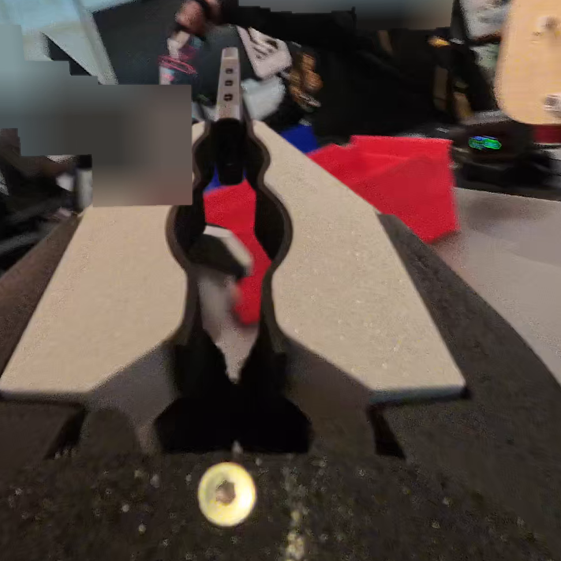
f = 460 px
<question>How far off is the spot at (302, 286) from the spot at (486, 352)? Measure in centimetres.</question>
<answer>3 cm</answer>
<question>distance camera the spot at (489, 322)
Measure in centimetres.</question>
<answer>8 cm</answer>
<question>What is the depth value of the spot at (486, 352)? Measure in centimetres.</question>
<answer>8 cm</answer>
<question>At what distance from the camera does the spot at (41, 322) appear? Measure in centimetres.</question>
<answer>7 cm</answer>
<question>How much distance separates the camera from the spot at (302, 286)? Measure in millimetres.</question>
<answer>82 mm</answer>
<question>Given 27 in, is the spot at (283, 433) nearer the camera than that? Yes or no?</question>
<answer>yes</answer>
